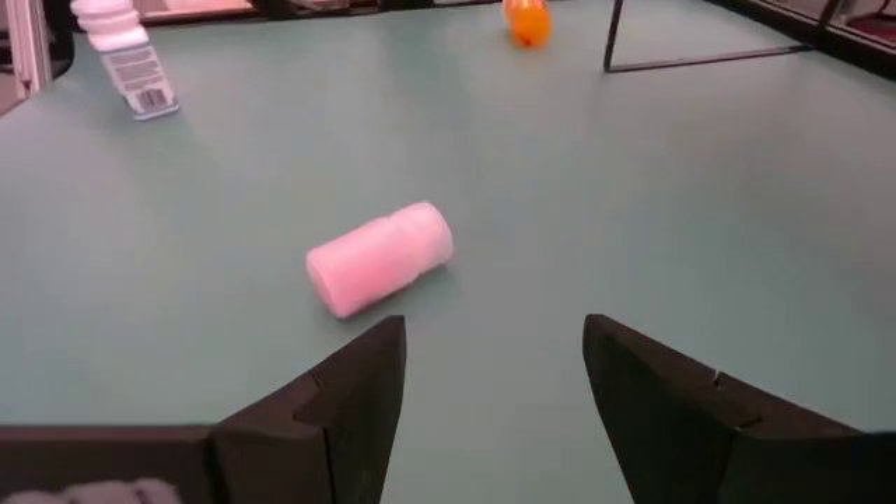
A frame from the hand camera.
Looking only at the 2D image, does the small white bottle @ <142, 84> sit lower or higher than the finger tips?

Higher.

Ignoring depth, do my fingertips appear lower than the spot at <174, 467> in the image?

No.

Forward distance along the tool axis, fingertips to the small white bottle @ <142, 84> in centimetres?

28.4 cm.

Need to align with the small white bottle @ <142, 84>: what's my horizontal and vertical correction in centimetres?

25.5 cm left; 5.7 cm up.

